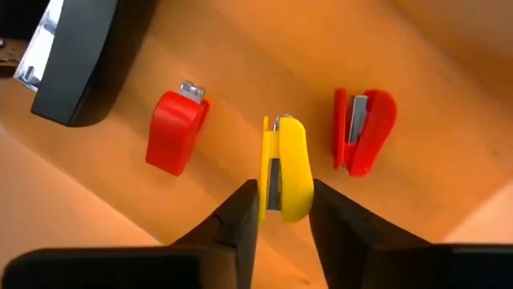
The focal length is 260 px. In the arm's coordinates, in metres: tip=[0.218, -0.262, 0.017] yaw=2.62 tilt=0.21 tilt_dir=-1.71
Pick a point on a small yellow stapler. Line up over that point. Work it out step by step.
Small yellow stapler: at (286, 164)
Where the gripper would land: (286, 189)
Error right in the picture ~ -0.001 m
Error up in the picture ~ 0.013 m
Picture right, in the arm's axes = (cos(yaw), sin(yaw)) = (cos(2.62), sin(2.62)) = (-0.867, 0.498)
Picture up, in the arm's axes = (-sin(yaw), cos(yaw)) = (-0.498, -0.867)
Move = error right * picture right + error up * picture up = -0.001 * (-0.867, 0.498) + 0.013 * (-0.498, -0.867) = (-0.006, -0.012) m
Target = tip + move = (0.218, -0.262) + (-0.006, -0.012) = (0.212, -0.274) m
Length of the move = sqrt((-0.006)**2 + (-0.012)**2) = 0.013 m
Lined up already (within 0.02 m)? 0.013 < 0.02, so yes
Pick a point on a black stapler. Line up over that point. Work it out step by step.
Black stapler: at (72, 56)
Where the gripper would land: (286, 189)
Error right in the picture ~ -0.085 m
Error up in the picture ~ 0.054 m
Picture right, in the arm's axes = (cos(yaw), sin(yaw)) = (cos(2.62), sin(2.62)) = (-0.867, 0.498)
Picture up, in the arm's axes = (-sin(yaw), cos(yaw)) = (-0.498, -0.867)
Move = error right * picture right + error up * picture up = -0.085 * (-0.867, 0.498) + 0.054 * (-0.498, -0.867) = (0.047, -0.089) m
Target = tip + move = (0.218, -0.262) + (0.047, -0.089) = (0.265, -0.351) m
Length of the move = sqrt(0.047**2 + (-0.089)**2) = 0.101 m
Lined up already (within 0.02 m)? 0.101 >= 0.02, so no
